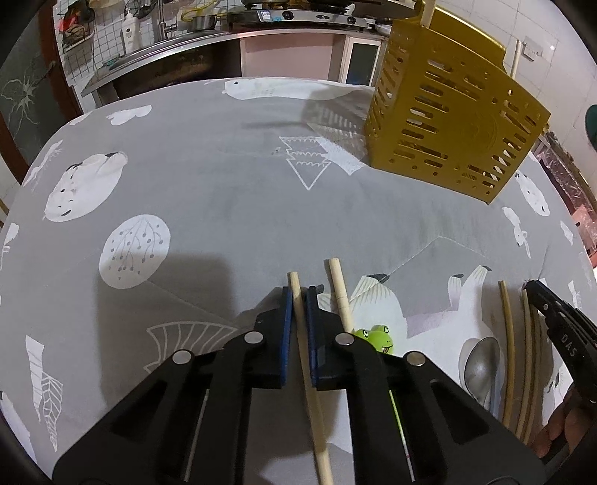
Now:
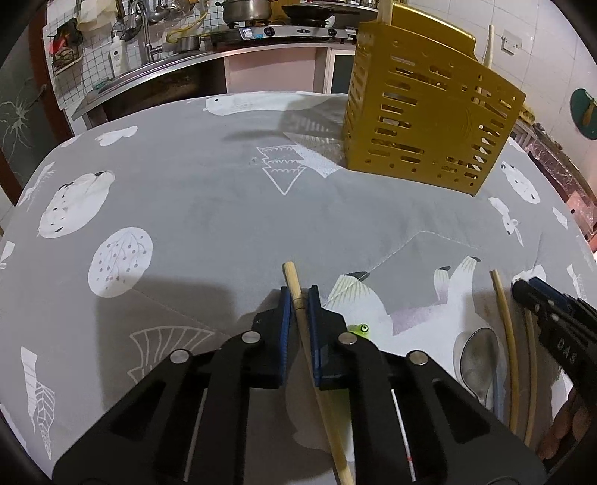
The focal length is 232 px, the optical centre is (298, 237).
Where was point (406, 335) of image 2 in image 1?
[419, 338]
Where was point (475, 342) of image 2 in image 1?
[480, 350]
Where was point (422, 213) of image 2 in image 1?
[440, 218]
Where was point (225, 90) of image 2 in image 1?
[240, 72]
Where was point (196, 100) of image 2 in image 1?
[214, 82]
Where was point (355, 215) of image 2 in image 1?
[378, 216]
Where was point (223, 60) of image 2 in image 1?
[239, 41]
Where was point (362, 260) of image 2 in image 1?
[383, 262]
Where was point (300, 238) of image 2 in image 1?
[324, 236]
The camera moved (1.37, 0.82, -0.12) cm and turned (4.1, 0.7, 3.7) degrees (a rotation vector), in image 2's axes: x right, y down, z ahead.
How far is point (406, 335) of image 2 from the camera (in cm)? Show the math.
In image 1: (419, 338)
Lens distortion: too large to triangulate
Estimated depth ≈ 11.2 cm
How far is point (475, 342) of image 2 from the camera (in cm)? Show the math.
In image 1: (480, 350)
Lens distortion: too large to triangulate
Estimated depth ≈ 10.2 cm
